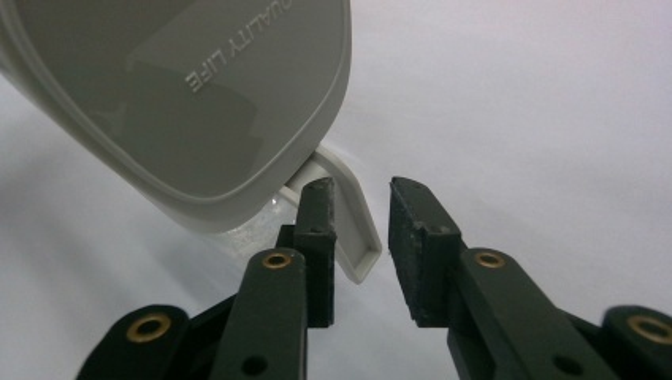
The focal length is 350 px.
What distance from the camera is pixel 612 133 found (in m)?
0.20

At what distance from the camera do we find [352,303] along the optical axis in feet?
0.58

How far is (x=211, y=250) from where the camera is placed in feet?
0.70

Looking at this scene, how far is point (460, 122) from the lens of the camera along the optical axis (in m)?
0.23

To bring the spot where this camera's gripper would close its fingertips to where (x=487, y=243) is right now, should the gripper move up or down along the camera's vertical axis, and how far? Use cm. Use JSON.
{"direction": "down", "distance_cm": 2.1}

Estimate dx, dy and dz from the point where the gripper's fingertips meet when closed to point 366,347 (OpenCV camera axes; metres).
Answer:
(0.006, 0.069, 0.051)

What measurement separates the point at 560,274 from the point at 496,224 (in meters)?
0.04

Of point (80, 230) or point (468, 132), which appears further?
point (80, 230)

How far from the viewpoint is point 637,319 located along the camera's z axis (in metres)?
0.06

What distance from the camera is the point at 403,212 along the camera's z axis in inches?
3.44

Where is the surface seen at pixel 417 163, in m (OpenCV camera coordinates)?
(0.051, -0.016, 0.215)

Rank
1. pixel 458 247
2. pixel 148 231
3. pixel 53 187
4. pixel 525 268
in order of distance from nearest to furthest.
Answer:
pixel 458 247
pixel 525 268
pixel 148 231
pixel 53 187

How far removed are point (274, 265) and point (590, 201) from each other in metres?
0.18

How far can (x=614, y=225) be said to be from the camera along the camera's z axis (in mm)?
168

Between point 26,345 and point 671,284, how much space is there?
0.34 m

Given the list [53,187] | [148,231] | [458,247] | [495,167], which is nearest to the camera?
[458,247]

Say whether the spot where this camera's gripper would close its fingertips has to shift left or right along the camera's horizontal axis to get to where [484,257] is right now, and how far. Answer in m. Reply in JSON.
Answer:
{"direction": "right", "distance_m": 0.022}

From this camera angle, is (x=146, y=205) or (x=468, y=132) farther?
(x=146, y=205)

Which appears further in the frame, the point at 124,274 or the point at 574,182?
the point at 124,274

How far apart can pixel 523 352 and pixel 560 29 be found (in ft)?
0.94

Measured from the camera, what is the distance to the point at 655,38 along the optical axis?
0.747 ft

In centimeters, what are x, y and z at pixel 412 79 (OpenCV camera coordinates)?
(5.8, -8.2, 25.8)

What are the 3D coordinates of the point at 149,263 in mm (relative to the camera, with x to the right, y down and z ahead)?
(-118, 47, 219)

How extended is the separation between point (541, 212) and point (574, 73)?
11.3 centimetres

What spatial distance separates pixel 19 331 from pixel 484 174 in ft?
0.98

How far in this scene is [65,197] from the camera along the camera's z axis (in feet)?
0.89

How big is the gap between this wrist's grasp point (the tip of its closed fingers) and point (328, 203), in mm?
26
